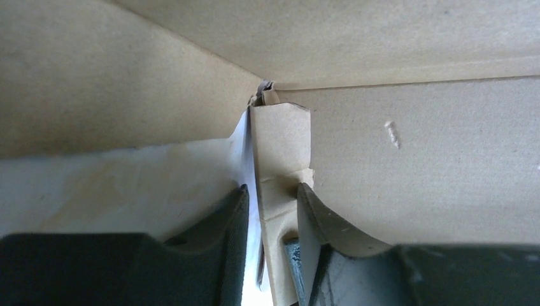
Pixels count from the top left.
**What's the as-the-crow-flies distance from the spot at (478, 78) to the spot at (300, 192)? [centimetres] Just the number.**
10.5

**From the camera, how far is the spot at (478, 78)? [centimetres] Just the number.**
13.5

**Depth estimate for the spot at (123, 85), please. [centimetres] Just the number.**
6.1

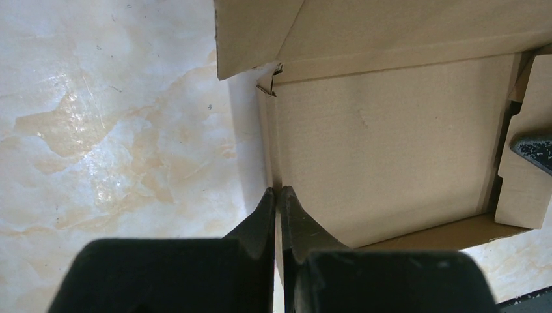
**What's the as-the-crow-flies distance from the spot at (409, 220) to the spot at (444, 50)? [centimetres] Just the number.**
12.2

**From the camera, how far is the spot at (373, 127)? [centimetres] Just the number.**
17.9

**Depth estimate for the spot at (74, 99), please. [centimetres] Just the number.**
13.3

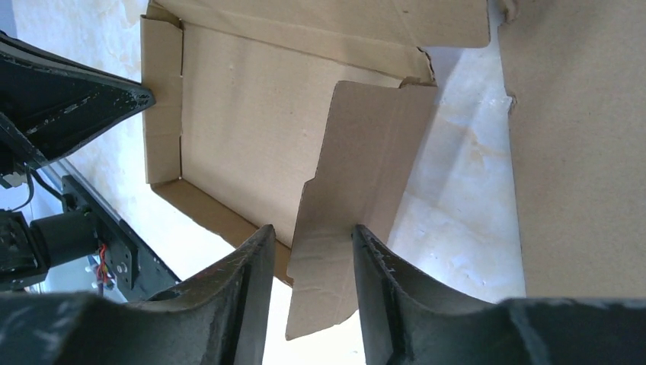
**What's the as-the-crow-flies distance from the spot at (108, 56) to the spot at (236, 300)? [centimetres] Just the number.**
35.2

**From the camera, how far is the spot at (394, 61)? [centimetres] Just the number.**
14.6

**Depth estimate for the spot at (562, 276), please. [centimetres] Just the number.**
13.6

